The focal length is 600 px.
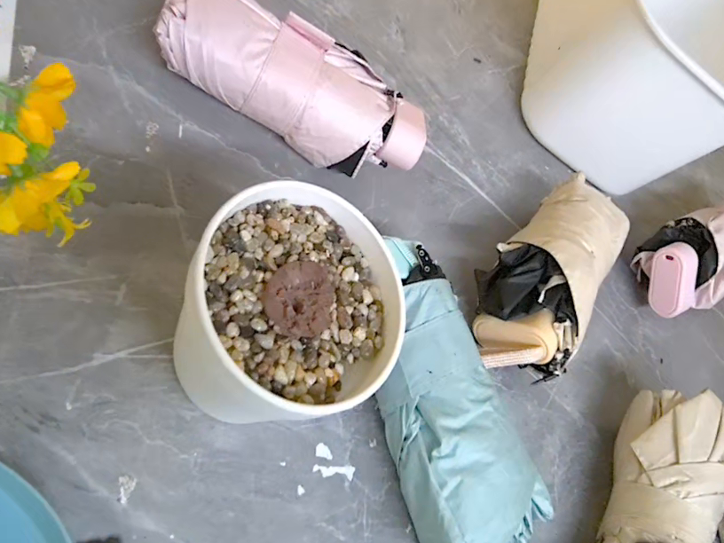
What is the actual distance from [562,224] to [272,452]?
23.3cm

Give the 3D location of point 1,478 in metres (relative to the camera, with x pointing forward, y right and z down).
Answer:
(0.233, -0.138, 0.074)

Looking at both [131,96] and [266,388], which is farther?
[131,96]

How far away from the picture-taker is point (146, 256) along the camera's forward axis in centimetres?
30.1

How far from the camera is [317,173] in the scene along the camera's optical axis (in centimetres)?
37.6

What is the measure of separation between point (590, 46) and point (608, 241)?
0.142 meters

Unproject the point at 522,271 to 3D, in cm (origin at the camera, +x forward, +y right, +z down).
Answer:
(36.8, 10.0, -0.1)

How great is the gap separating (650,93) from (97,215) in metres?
0.378

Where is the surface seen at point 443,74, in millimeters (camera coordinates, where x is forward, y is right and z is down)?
(480, 67, -152)

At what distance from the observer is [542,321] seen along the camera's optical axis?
36.2cm

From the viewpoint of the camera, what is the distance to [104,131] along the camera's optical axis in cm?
31.3

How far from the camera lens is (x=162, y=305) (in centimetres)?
29.6

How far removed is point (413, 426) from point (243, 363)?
0.360ft

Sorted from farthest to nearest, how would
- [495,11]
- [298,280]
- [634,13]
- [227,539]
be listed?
[495,11], [634,13], [227,539], [298,280]

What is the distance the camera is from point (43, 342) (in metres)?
0.264

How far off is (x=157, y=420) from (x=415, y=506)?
0.131 metres

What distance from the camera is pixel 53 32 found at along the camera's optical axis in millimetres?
318

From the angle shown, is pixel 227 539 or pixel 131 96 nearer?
pixel 227 539

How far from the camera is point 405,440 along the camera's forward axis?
0.991ft

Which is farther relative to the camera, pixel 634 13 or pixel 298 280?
pixel 634 13

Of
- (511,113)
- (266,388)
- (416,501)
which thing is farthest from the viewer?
(511,113)

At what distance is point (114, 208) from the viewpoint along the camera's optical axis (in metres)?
0.300

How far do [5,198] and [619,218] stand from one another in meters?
0.393
